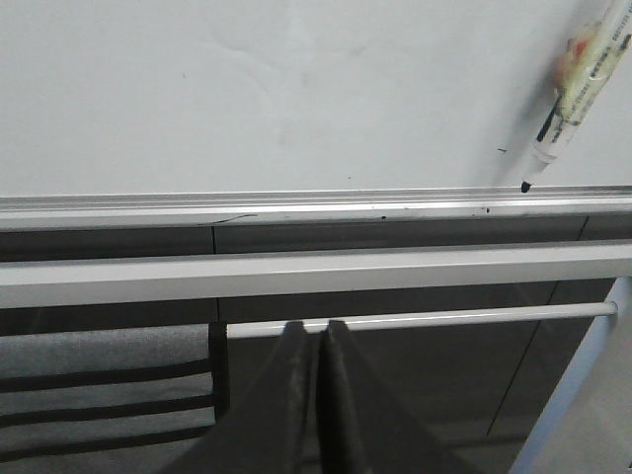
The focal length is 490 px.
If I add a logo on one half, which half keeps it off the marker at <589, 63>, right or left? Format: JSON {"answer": "left"}
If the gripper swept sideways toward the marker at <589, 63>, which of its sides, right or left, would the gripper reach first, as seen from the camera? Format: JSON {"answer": "left"}
